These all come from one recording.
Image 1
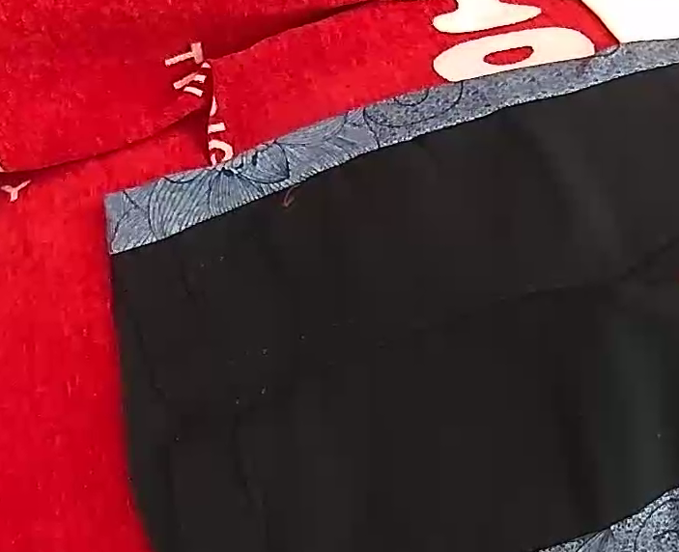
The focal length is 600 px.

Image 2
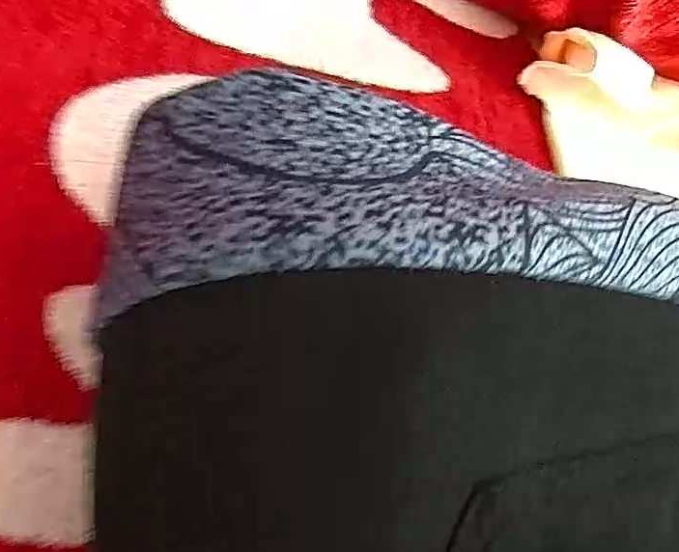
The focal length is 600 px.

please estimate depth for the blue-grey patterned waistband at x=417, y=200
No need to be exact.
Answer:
~0.09 m.
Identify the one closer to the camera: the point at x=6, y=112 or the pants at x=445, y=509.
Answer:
The pants at x=445, y=509.
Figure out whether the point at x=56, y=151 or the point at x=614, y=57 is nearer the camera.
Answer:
The point at x=56, y=151.
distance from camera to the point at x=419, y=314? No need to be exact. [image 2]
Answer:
~0.09 m.
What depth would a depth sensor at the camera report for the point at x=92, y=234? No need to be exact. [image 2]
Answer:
~0.14 m.
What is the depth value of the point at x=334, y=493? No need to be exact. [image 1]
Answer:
~0.33 m.
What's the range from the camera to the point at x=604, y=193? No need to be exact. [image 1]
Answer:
~0.39 m.
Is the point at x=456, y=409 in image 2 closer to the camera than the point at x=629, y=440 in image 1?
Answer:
Yes.
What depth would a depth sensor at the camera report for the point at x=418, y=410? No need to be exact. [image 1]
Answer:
~0.35 m.
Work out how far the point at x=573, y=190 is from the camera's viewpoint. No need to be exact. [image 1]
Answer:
~0.40 m.
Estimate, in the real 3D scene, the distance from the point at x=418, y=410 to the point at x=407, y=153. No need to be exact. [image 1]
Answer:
~0.19 m.
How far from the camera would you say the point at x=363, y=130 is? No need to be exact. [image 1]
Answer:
~0.45 m.
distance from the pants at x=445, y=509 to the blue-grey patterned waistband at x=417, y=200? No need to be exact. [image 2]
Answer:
~0.05 m.
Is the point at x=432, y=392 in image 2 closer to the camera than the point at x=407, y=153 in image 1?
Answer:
Yes.
